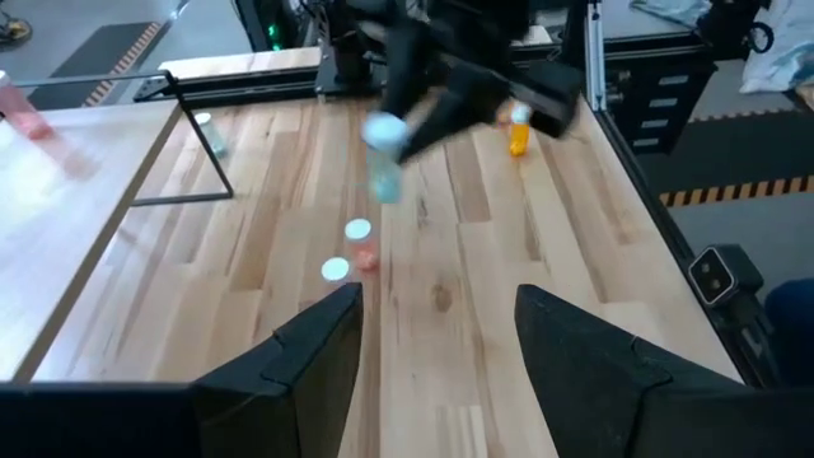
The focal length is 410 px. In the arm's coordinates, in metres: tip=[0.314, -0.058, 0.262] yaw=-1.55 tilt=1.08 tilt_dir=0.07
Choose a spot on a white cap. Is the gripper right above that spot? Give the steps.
White cap: at (358, 228)
Going straight down, the gripper lands: below the picture
Gap right in the picture ~ -0.082 m
Gap up in the picture ~ 0.224 m
Picture right, in the arm's axes = (cos(yaw), sin(yaw)) = (cos(-1.55), sin(-1.55)) = (0.021, -1.000)
Picture up, in the arm's axes = (-sin(yaw), cos(yaw)) = (1.000, 0.021)
Move = gap right * picture right + gap up * picture up = -0.082 * (0.021, -1.000) + 0.224 * (1.000, 0.021) = (0.222, 0.087) m
Goal = tip + move = (0.314, -0.058) + (0.222, 0.087) = (0.536, 0.029) m
Length of the move = sqrt(0.222**2 + 0.087**2) = 0.238 m
Lined up (within 0.02 m)? 0.238 >= 0.02, so no
